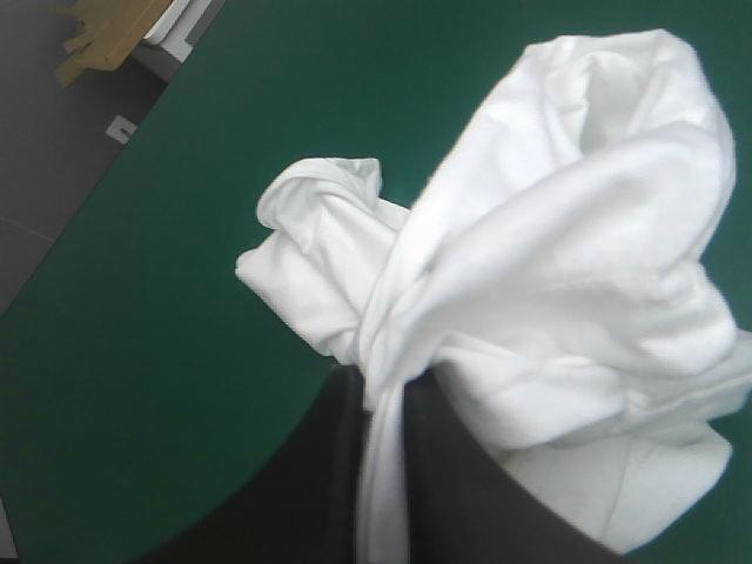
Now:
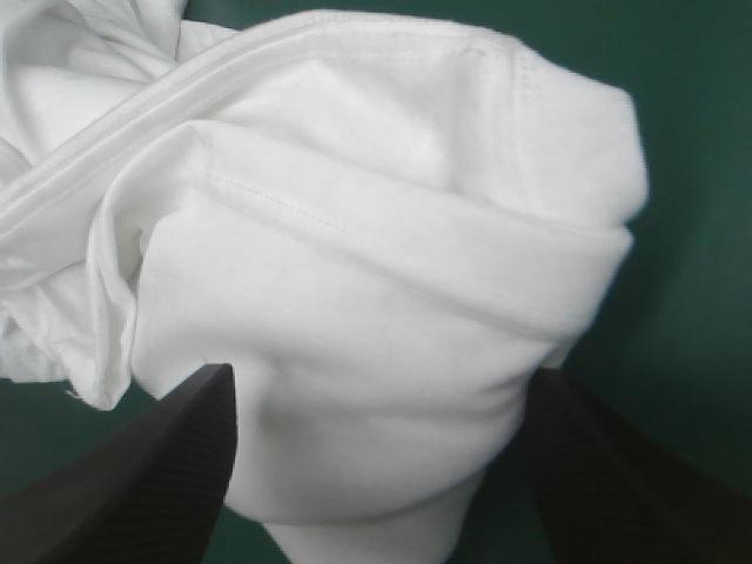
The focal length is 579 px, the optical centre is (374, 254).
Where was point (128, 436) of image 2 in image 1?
on the gripper
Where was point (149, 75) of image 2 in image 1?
[385, 227]
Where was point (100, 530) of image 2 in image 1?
on the gripper
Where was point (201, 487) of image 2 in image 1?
on the gripper
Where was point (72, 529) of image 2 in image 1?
on the gripper
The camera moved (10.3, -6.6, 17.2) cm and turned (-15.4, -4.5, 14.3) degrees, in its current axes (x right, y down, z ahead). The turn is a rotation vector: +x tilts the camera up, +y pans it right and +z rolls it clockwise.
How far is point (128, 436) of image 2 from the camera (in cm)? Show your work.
Same point in image 1: it moves with the camera, so can't triangulate
Depth ≈ 8.8 cm
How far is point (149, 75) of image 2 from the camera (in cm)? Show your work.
Same point in image 1: (385, 227)
Lens distortion: small
Without the rotation = (385, 227) rotated by (15.4, 4.5, -14.3) degrees = (405, 58)
Disparity in x = 405 - 149 = 256 px
Pixels from centre = 405 - 374 = 31 px
Depth = (focal length * move right - pixels from centre * move ahead) / disparity = (579 * 10.3 - 31 * 17.2) / 256 = (5963.7 - 533.2) / 256 = 5430.5 / 256 = 21.2 cm
